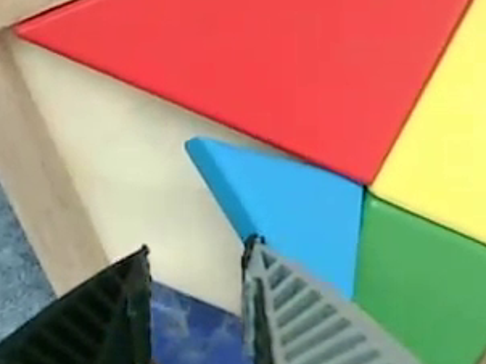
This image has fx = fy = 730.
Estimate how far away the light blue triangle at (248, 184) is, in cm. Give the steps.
Actual size: about 3.6 cm
Edges: (187, 151), (358, 245)
Apparent size = sqrt((358 - 187)^2 + (245 - 151)^2) = 195 px
Distance = focal length * actual size / apparent size = 730 * 3.6 / 195 = 13.5 cm
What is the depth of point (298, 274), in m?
0.117
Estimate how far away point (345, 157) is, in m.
0.128
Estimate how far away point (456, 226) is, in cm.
13.2
